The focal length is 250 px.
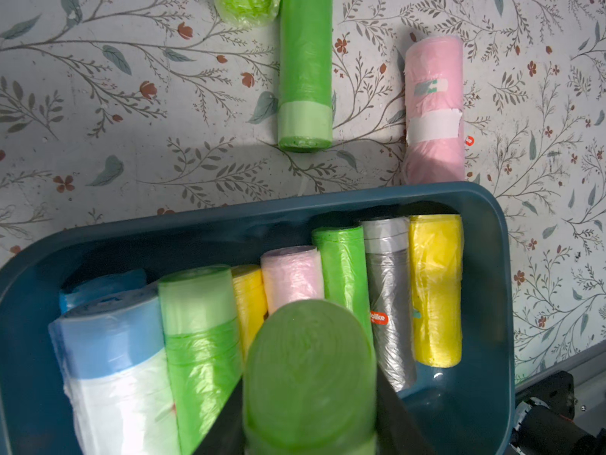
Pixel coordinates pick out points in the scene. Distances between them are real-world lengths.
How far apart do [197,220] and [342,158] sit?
15.2cm

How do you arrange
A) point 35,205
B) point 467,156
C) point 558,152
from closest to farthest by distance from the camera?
point 35,205
point 467,156
point 558,152

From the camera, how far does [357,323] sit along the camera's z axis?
0.286ft

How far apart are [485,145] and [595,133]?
21.3cm

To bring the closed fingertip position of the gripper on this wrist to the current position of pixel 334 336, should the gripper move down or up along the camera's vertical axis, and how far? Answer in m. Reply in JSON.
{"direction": "up", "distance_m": 0.018}

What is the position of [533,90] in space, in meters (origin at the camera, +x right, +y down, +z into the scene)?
(0.293, -0.162, 0.312)

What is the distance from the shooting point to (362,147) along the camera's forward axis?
25.1 cm

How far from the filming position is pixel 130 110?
0.20 m

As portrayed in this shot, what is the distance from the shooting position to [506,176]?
30.8cm

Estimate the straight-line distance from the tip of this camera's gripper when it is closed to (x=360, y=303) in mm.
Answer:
123

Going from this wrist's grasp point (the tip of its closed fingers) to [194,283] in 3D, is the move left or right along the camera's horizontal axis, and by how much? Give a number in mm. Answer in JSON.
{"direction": "left", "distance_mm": 63}

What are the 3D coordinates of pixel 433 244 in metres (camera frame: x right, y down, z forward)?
(0.118, 0.014, 0.226)

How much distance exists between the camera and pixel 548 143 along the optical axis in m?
0.33

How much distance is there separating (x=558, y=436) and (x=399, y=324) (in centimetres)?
25.9

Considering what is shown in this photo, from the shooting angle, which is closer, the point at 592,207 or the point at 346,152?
the point at 346,152

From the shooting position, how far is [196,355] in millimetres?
143

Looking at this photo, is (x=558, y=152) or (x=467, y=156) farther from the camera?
(x=558, y=152)

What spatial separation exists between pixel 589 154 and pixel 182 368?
21.44 inches

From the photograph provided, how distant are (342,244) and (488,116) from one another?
0.820 feet

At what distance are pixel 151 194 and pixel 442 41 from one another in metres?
0.27

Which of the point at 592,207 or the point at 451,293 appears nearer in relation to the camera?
the point at 451,293

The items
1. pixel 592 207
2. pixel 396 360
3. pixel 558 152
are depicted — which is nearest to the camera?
pixel 396 360

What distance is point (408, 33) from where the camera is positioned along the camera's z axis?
0.848 feet

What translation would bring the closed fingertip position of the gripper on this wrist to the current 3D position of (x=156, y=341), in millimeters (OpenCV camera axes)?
(-82, 8, 46)

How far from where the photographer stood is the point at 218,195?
0.709 ft

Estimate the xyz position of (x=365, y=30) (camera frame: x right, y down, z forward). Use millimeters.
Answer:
(61, -179, 245)

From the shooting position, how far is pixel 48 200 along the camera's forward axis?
0.609 feet
